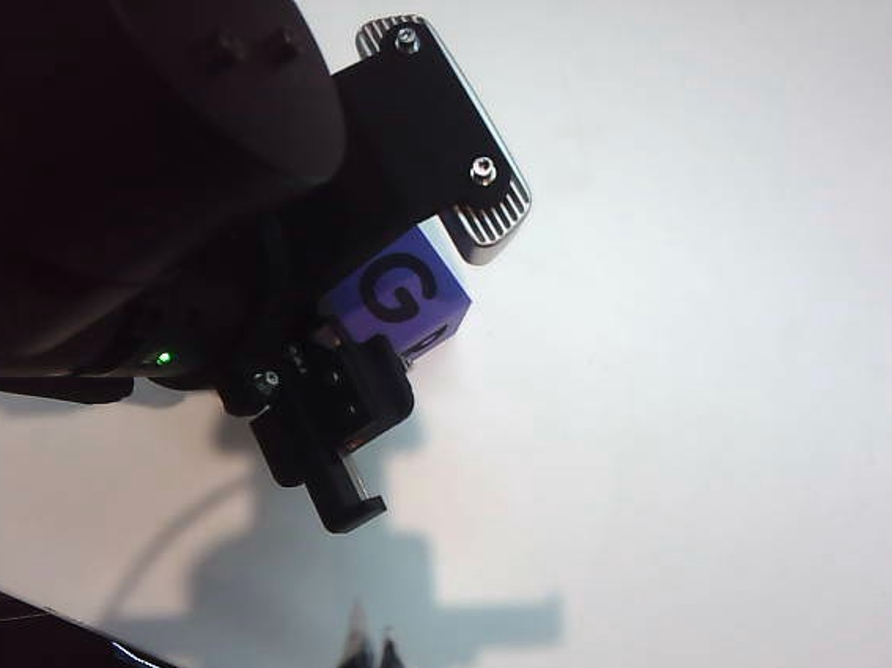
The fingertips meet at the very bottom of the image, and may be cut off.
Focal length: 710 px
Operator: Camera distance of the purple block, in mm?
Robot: about 295 mm
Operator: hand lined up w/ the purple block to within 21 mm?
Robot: no
